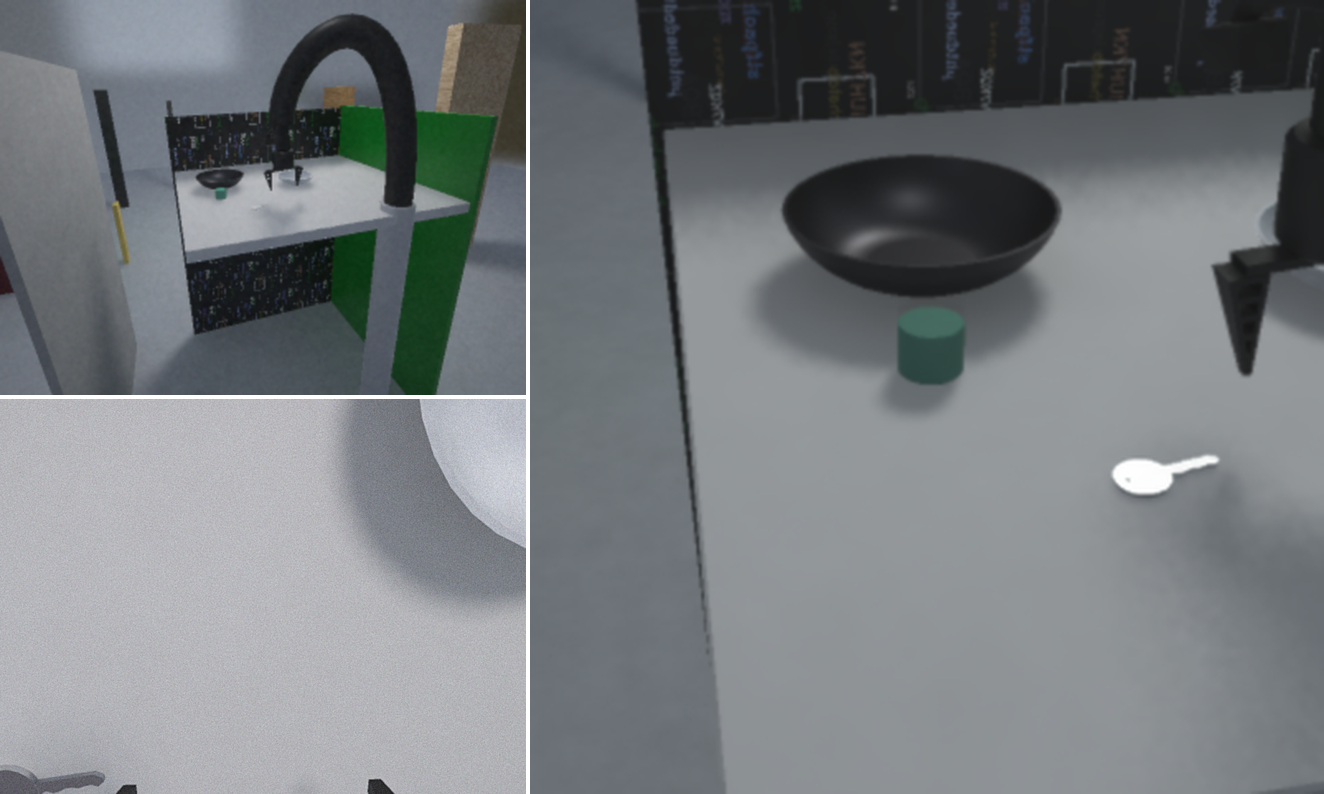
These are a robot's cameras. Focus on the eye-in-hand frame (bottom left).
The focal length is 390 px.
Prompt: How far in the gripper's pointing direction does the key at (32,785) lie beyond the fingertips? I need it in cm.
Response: 2.9

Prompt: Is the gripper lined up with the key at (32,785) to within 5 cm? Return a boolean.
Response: False

